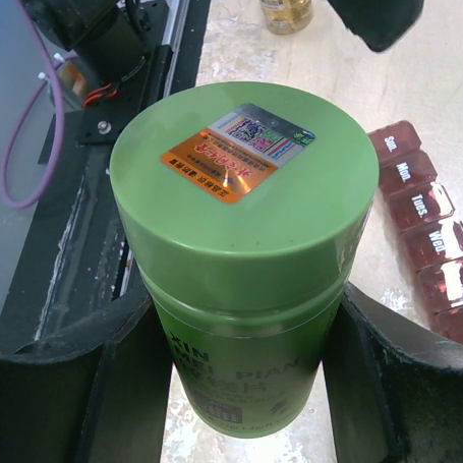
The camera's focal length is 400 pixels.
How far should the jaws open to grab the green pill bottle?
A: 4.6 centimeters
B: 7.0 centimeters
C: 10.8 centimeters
A
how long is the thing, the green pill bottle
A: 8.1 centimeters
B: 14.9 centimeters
A
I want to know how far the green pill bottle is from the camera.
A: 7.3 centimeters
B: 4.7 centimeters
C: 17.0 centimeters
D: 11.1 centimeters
A
